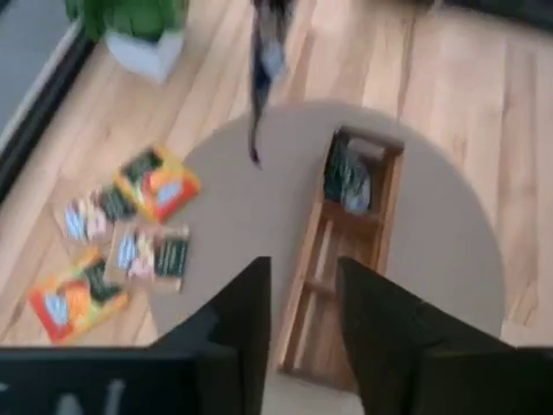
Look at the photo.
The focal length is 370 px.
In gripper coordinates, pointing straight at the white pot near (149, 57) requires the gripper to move up.
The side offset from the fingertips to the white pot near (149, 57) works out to 14.5 centimeters left.
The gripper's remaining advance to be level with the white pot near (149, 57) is 34.0 centimeters.
